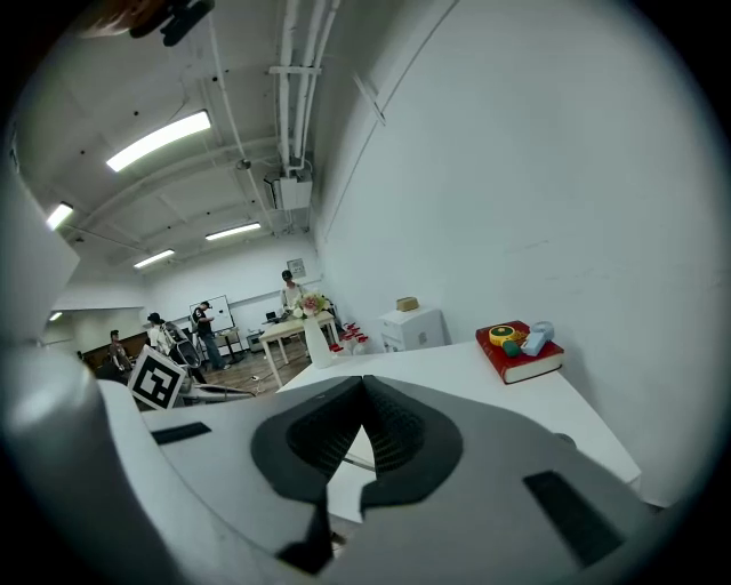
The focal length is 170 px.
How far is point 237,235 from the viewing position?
13.809 feet

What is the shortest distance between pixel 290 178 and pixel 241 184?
1.375 metres

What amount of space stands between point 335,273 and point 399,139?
9.243 feet

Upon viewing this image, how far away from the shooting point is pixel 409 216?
1016mm

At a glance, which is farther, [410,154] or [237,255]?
[237,255]

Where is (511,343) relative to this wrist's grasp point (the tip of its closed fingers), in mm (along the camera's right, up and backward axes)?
(406, -91, -260)

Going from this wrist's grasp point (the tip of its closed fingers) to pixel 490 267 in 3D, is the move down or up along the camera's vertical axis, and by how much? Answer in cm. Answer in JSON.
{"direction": "up", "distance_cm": 14.4}

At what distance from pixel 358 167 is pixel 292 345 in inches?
164.56

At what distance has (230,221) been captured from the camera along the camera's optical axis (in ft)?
12.040

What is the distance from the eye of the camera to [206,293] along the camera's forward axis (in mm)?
4106

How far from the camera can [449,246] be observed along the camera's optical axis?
0.798 metres

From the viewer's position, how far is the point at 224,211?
321.9 cm

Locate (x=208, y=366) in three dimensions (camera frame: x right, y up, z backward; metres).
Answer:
(-4.113, -2.046, -3.458)

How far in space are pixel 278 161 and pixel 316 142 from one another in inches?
28.37

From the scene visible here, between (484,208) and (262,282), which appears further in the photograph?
(262,282)

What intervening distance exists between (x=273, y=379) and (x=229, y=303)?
3321 millimetres

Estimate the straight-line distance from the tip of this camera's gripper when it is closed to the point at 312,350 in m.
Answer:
0.717

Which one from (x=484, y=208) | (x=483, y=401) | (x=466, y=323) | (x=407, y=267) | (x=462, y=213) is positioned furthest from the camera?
(x=407, y=267)

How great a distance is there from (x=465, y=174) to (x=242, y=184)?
3.913 meters

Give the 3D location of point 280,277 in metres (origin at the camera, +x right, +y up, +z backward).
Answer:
(-2.506, 0.385, -4.962)

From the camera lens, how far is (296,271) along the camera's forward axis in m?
5.162

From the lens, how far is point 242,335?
4.444 meters

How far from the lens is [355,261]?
217.1 centimetres

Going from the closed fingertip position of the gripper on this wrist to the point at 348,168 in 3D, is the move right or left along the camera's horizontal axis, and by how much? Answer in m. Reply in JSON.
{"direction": "left", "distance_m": 0.138}

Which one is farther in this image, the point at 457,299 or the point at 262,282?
the point at 262,282

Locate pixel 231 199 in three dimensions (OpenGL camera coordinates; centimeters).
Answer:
(-287.0, 197.8, -297.6)

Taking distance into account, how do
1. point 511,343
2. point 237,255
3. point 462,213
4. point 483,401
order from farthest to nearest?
1. point 237,255
2. point 462,213
3. point 511,343
4. point 483,401
